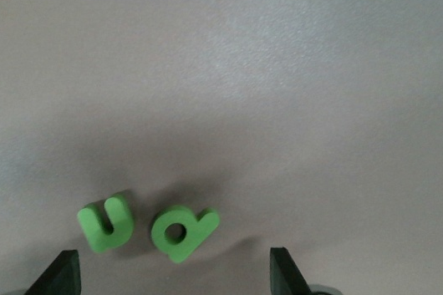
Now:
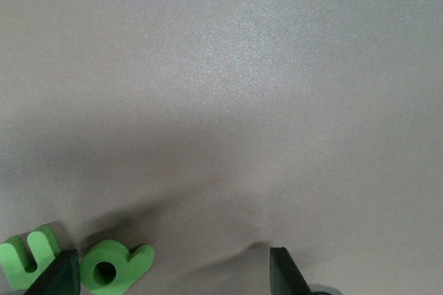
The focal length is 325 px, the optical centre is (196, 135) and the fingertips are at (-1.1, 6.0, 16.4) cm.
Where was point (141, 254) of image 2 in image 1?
[210, 214]
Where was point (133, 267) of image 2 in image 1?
[202, 226]
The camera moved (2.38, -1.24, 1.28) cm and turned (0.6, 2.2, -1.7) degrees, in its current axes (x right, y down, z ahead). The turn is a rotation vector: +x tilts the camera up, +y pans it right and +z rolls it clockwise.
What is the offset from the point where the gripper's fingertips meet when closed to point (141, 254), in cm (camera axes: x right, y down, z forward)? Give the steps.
In image 1: (210, 214)
Lens distortion: small
Corrected for the turn = (210, 214) rotated by (-0.6, -2.2, 1.7) degrees = (195, 218)
Disparity in x = 195 − 141 = 54 px
Pixels from centre = 195 − 196 = -1 px
Depth = (focal length × move right − pixels from centre × move ahead) / disparity = (325 × 2.38 − (-1) × 1.28) / 54 = (773.5 − (-1.28)) / 54 = 774.78 / 54 = 14.3 cm
Right of the camera = (x − centre x) × depth / focal length = (141 − 196) × 14.3 / 325 = -2.4 cm
Down from the camera = (y − centre y) × depth / focal length = (254 − 135) × 14.3 / 325 = 5.2 cm
From the fingertips = (right, down, depth) − fingertips = (-2.4, 5.2, 14.3) − (-1.1, 6.0, 16.4) = (-1.3, -0.8, -2.1) cm
Would closing now pinch that exact spot? yes
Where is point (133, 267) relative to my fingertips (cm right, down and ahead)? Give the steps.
In image 1: (202, 226)
Lens distortion: small
Corrected for the turn = (202, 226) rotated by (-0.6, -2.2, 1.7) degrees = (187, 230)
Disparity in x = 187 − 133 = 54 px
Pixels from centre = 187 − 196 = -9 px
Depth = (focal length × move right − pixels from centre × move ahead) / disparity = (325 × 2.38 − (-9) × 1.28) / 54 = (773.5 − (-11.52)) / 54 = 785.02 / 54 = 14.5 cm
Right of the camera = (x − centre x) × depth / focal length = (133 − 196) × 14.5 / 325 = -2.8 cm
Down from the camera = (y − centre y) × depth / focal length = (267 − 135) × 14.5 / 325 = 5.9 cm
From the fingertips = (right, down, depth) − fingertips = (-2.8, 5.9, 14.5) − (-1.1, 6.0, 16.4) = (-1.7, -0.1, -1.9) cm
Would closing now pinch that exact spot? yes
